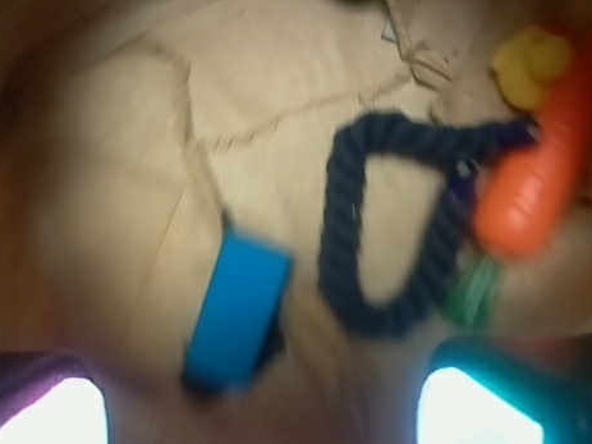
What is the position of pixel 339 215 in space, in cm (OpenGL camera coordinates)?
(1.8, 0.3, -18.1)

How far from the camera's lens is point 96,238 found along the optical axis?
188 mm

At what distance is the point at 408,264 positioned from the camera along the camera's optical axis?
0.619 feet

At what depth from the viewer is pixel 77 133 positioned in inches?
7.36

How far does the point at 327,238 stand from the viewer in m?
0.182

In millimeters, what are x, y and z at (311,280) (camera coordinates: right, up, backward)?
(7, -26, -188)

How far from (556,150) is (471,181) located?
3.2 centimetres

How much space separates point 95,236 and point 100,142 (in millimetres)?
44

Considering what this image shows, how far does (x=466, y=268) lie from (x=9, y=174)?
0.210 metres

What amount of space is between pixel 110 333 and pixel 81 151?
87mm

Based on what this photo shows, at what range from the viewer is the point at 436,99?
18.4 cm

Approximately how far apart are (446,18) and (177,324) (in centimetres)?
18.0

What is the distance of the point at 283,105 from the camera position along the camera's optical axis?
0.616 feet

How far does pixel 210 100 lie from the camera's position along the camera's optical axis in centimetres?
18.7

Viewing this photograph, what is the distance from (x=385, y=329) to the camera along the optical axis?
184 mm

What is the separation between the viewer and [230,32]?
18.6cm

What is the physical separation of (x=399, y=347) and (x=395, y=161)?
0.080 metres

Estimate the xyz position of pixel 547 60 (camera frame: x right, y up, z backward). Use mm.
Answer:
(97, 62, -166)
